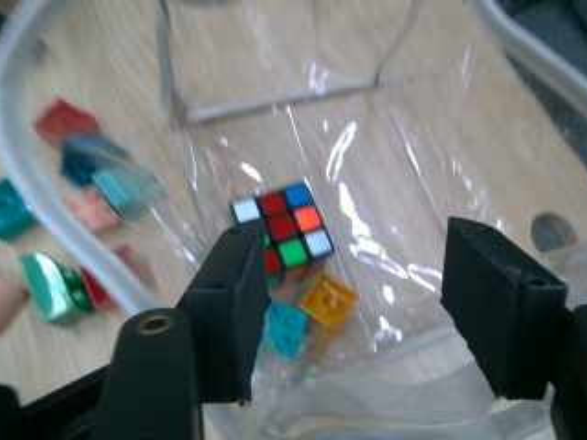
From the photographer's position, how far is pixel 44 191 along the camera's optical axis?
0.124 m

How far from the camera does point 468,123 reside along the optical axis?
1.283ft

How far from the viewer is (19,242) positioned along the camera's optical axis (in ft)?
0.984

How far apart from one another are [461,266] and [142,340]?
0.070 metres

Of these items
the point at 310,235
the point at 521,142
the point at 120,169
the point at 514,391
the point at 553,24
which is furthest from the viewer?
the point at 553,24

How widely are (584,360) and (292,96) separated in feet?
1.141

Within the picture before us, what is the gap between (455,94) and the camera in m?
0.403

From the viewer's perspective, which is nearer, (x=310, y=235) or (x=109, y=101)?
(x=310, y=235)

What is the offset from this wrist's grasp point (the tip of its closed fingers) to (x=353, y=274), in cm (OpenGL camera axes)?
(3.2, -3.7, -20.8)

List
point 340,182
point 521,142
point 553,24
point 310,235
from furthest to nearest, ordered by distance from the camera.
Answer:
point 553,24, point 521,142, point 340,182, point 310,235

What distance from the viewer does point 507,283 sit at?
72mm

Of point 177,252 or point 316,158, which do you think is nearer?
point 177,252

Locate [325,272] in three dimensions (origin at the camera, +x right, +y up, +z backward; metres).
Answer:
(0.026, -0.041, -0.316)

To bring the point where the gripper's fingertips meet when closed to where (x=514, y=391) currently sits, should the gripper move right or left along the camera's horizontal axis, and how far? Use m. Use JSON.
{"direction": "right", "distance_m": 0.025}

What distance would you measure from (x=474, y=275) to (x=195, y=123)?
1.016 feet

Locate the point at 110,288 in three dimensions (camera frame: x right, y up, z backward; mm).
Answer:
(-43, -16, -98)

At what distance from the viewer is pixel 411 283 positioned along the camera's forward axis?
1.056 ft

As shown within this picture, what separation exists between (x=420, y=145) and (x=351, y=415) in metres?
0.244

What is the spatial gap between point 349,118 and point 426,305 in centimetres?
18.4

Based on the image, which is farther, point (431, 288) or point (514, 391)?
point (431, 288)

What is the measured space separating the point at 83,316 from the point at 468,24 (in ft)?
1.573

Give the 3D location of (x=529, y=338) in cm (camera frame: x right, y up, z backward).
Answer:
(4.3, -2.2, -6.9)

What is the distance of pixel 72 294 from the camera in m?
0.265

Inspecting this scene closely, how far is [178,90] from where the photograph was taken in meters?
0.294

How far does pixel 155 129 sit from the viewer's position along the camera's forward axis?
0.347 m

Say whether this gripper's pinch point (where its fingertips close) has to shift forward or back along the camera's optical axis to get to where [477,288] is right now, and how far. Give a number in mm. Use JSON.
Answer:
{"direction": "back", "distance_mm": 28}

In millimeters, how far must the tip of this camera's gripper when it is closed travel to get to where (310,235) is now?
155
